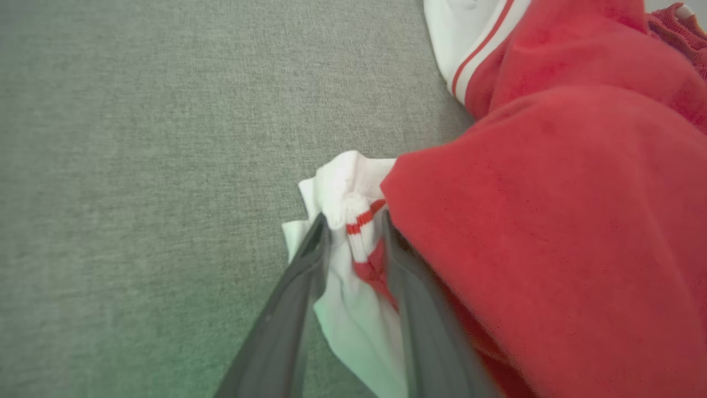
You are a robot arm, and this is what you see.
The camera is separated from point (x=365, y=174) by 0.108m.
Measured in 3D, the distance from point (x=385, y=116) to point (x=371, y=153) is 0.024m.
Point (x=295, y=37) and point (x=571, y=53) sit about 0.124m from each other.
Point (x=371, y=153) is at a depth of 0.124m.
